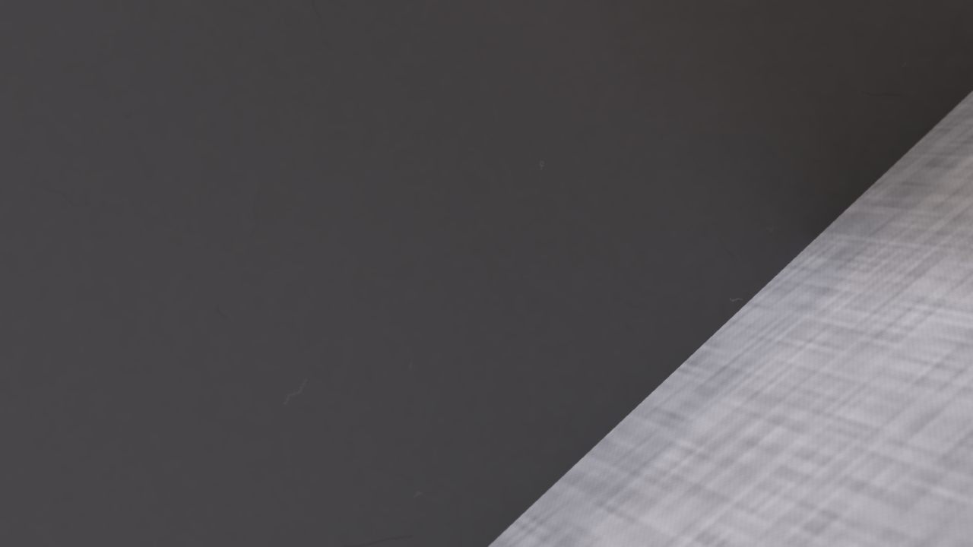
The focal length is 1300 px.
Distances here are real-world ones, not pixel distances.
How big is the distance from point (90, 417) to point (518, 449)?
7.0 cm

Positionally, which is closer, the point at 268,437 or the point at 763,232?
the point at 268,437

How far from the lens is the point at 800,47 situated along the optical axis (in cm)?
24.5

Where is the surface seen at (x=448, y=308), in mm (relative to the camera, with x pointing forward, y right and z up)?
(201, -6, -5)

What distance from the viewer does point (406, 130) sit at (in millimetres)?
196

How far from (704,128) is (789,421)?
0.193ft

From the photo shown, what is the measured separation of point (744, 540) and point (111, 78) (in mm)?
105

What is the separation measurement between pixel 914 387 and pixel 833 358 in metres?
0.019

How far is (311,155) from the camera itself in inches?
7.36

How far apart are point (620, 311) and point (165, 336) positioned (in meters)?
0.081

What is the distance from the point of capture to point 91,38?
16.8 cm

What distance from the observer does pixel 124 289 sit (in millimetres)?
172

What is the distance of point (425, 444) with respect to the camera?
20.0cm

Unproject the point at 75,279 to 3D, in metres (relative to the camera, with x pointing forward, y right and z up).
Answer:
(0.168, -0.053, -0.001)

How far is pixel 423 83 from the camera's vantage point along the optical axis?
0.648ft

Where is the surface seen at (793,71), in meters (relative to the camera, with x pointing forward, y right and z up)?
(0.244, 0.058, 0.038)

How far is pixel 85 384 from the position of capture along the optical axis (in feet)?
0.555

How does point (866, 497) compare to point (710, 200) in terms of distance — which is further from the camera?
point (710, 200)

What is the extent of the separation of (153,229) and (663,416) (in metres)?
0.091

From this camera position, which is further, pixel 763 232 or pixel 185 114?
pixel 763 232

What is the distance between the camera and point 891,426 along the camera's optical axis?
0.185m
